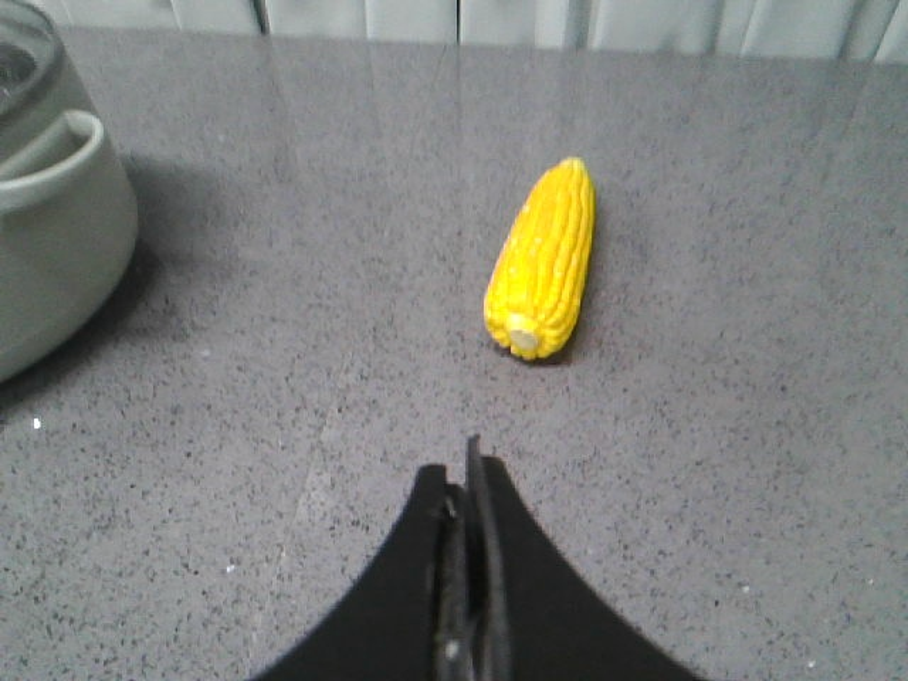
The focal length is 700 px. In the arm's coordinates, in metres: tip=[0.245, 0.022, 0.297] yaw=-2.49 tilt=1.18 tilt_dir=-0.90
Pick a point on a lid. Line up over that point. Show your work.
Lid: at (30, 41)
Spot straight below the gripper: below the picture
Offset right in the picture ≈ -0.227 m
Offset up in the picture ≈ 0.310 m
Picture right, in the arm's axes = (cos(yaw), sin(yaw)) = (cos(-2.49), sin(-2.49)) = (-0.795, -0.606)
Picture up, in the arm's axes = (-sin(yaw), cos(yaw)) = (0.606, -0.795)
Move = offset right × picture right + offset up × picture up = -0.227 × (-0.795, -0.606) + 0.310 × (0.606, -0.795) = (0.368, -0.109) m
Target = tip + move = (0.245, 0.022) + (0.368, -0.109) = (0.613, -0.087) m
Length of the move = √(0.368² + (-0.109)²) = 0.384 m
Lined up before the move (within 0.02 m)? 0.384 ≥ 0.02, so no
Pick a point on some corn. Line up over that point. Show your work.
Corn: at (536, 283)
Spot straight below the gripper: below the picture
Offset right in the picture ≈ 0.035 m
Offset up in the picture ≈ 0.225 m
Picture right, in the arm's axes = (cos(yaw), sin(yaw)) = (cos(-2.49), sin(-2.49)) = (-0.795, -0.606)
Picture up, in the arm's axes = (-sin(yaw), cos(yaw)) = (0.606, -0.795)
Move = offset right × picture right + offset up × picture up = 0.035 × (-0.795, -0.606) + 0.225 × (0.606, -0.795) = (0.109, -0.200) m
Target = tip + move = (0.245, 0.022) + (0.109, -0.200) = (0.354, -0.178) m
Length of the move = √(0.109² + (-0.200)²) = 0.228 m
Lined up before the move (within 0.02 m)? 0.228 ≥ 0.02, so no
